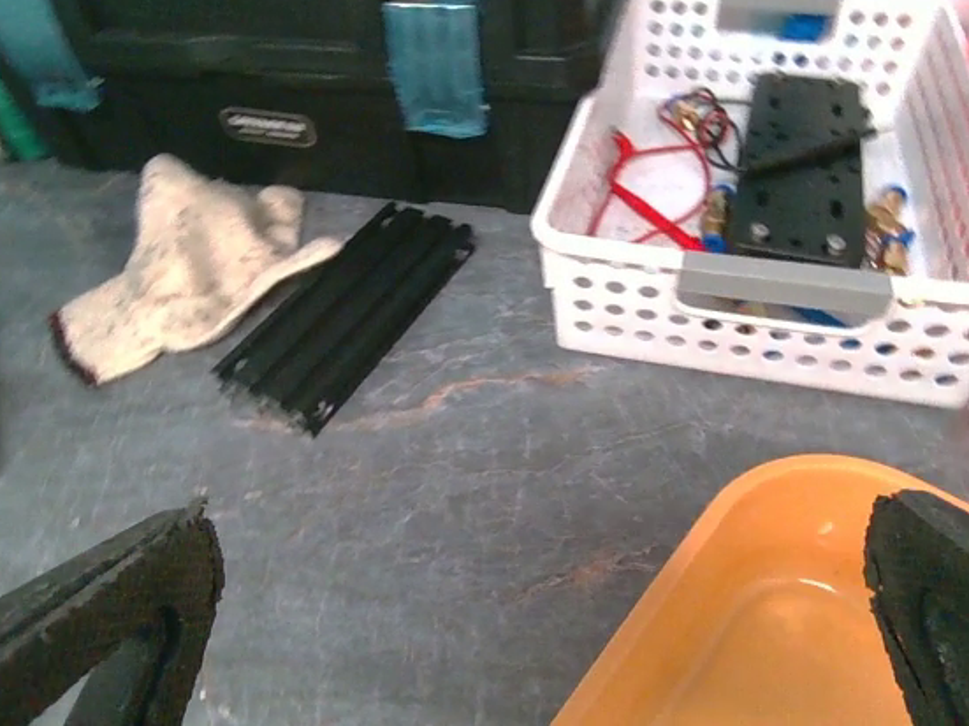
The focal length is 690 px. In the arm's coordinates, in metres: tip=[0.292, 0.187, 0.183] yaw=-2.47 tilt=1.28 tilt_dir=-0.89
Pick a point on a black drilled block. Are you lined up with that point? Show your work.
Black drilled block: at (802, 173)
Spot straight below the gripper: below the picture
Offset right in the picture ≈ 0.152 m
Offset up in the picture ≈ 0.287 m
Picture right, in the arm's axes = (cos(yaw), sin(yaw)) = (cos(-2.47), sin(-2.47)) = (-0.783, -0.622)
Picture up, in the arm's axes = (-sin(yaw), cos(yaw)) = (0.622, -0.783)
Move = offset right × picture right + offset up × picture up = 0.152 × (-0.783, -0.622) + 0.287 × (0.622, -0.783) = (0.059, -0.319) m
Goal = tip + move = (0.292, 0.187) + (0.059, -0.319) = (0.351, -0.132) m
Distance to move = √(0.059² + (-0.319)²) = 0.324 m
Lined up (within 0.02 m)? 0.324 ≥ 0.02, so no
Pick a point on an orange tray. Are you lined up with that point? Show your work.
Orange tray: at (786, 623)
Spot straight below the gripper: below the picture
Offset right in the picture ≈ 0.089 m
Offset up in the picture ≈ 0.054 m
Picture right, in the arm's axes = (cos(yaw), sin(yaw)) = (cos(-2.47), sin(-2.47)) = (-0.783, -0.622)
Picture up, in the arm's axes = (-sin(yaw), cos(yaw)) = (0.622, -0.783)
Move = offset right × picture right + offset up × picture up = 0.089 × (-0.783, -0.622) + 0.054 × (0.622, -0.783) = (-0.036, -0.098) m
Goal = tip + move = (0.292, 0.187) + (-0.036, -0.098) = (0.256, 0.089) m
Distance to move = √((-0.036)² + (-0.098)²) = 0.104 m
Lined up (within 0.02 m)? 0.104 ≥ 0.02, so no
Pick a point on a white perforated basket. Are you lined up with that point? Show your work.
White perforated basket: at (804, 324)
Spot straight below the gripper: below the picture
Offset right in the picture ≈ 0.114 m
Offset up in the picture ≈ 0.159 m
Picture right, in the arm's axes = (cos(yaw), sin(yaw)) = (cos(-2.47), sin(-2.47)) = (-0.783, -0.622)
Picture up, in the arm's axes = (-sin(yaw), cos(yaw)) = (0.622, -0.783)
Move = offset right × picture right + offset up × picture up = 0.114 × (-0.783, -0.622) + 0.159 × (0.622, -0.783) = (0.010, -0.195) m
Goal = tip + move = (0.292, 0.187) + (0.010, -0.195) = (0.302, -0.008) m
Distance to move = √(0.010² + (-0.195)²) = 0.195 m
Lined up (within 0.02 m)? 0.195 ≥ 0.02, so no
